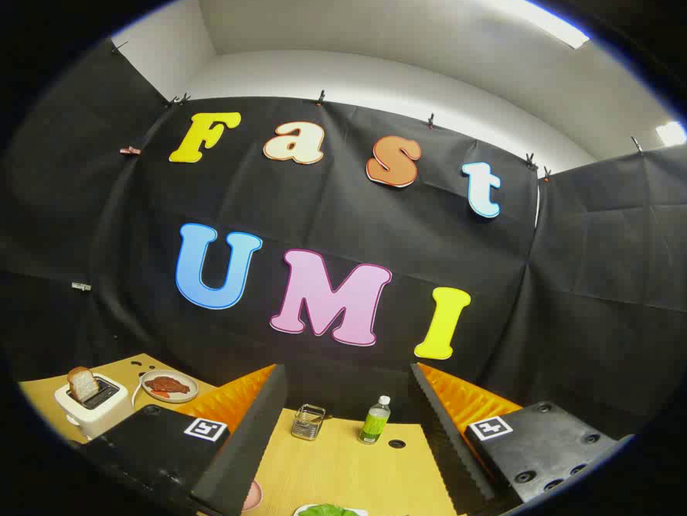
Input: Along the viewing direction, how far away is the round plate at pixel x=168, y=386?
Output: 57.2 centimeters
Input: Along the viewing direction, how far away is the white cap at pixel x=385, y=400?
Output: 57.1 centimeters
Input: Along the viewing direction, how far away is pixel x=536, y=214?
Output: 89.7 centimeters
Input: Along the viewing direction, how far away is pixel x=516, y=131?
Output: 105.4 centimeters
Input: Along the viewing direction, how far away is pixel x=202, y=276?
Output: 78.3 centimeters
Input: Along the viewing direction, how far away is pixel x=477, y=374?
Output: 80.9 centimeters
